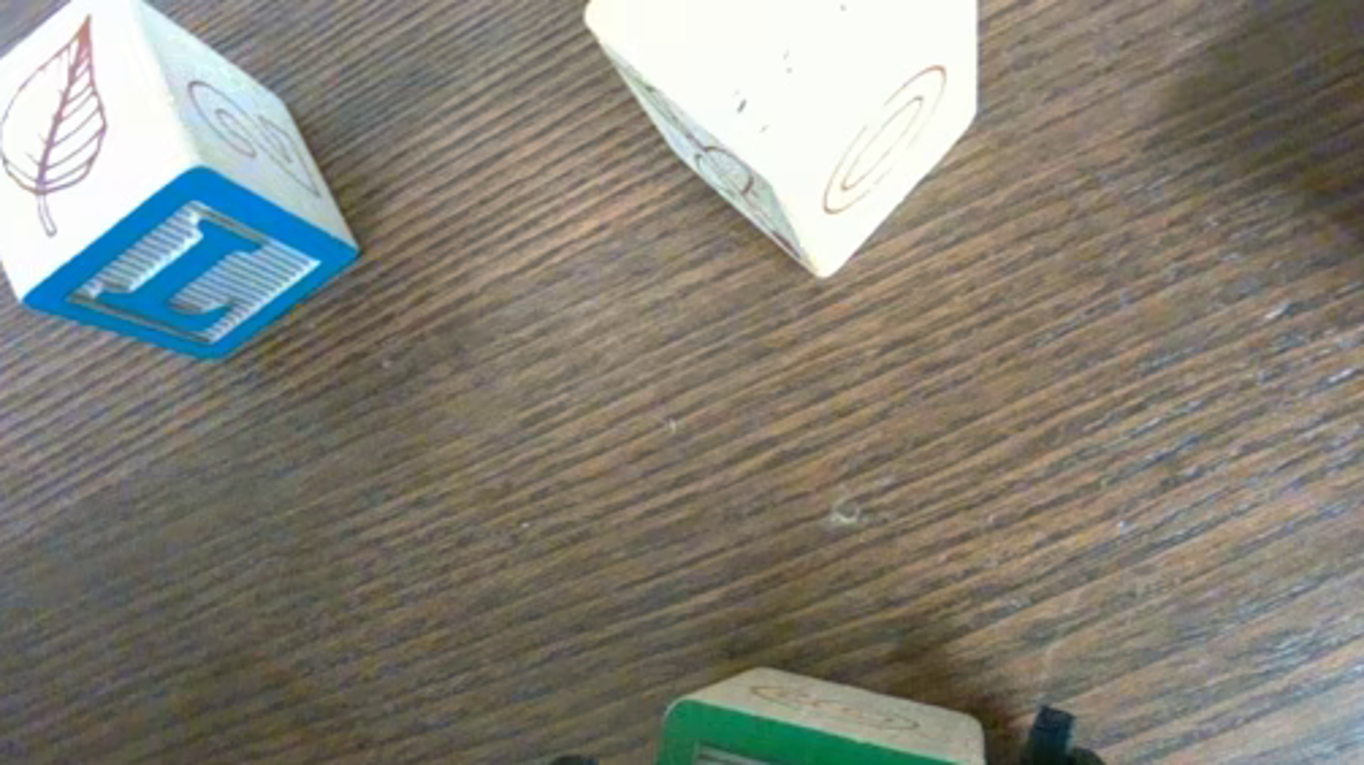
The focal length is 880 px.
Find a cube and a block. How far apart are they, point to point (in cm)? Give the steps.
Cube: pixel (806, 96), depth ≈ 8.8 cm
Block: pixel (142, 177), depth ≈ 10.5 cm
Gap across the image ≈ 7.9 cm
Depth gap = 10.5 − 8.8 = 1.7 cm
Distance = √(gap across the image² + depth gap²) = √(7.9² + 1.7²) = 8.1 cm
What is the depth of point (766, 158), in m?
0.089
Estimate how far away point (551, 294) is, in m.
0.126
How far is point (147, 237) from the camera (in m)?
0.109
